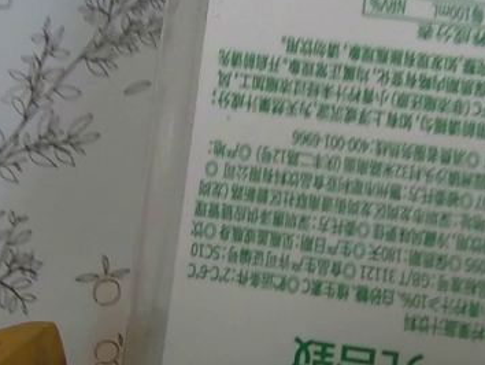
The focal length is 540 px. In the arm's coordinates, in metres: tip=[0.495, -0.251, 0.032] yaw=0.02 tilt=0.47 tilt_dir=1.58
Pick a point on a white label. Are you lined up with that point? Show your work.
White label: at (376, 161)
Spot straight below the gripper: (299, 346)
Gap right in the picture: about 0.012 m
Gap up in the picture: about 0.032 m
Picture right, in the arm's axes = (cos(yaw), sin(yaw)) = (cos(0.02), sin(0.02)) = (1.000, 0.020)
Picture up, in the arm's axes = (-sin(yaw), cos(yaw)) = (-0.020, 1.000)
Move = gap right * picture right + gap up * picture up = 0.012 * (1.000, 0.020) + 0.032 * (-0.020, 1.000) = (0.011, 0.032) m
Goal = tip + move = (0.495, -0.251) + (0.011, 0.032) = (0.506, -0.219) m
Length of the move = sqrt(0.011^2 + 0.032^2) = 0.034 m
Lined up (within 0.02 m)? 0.034 >= 0.02, so no
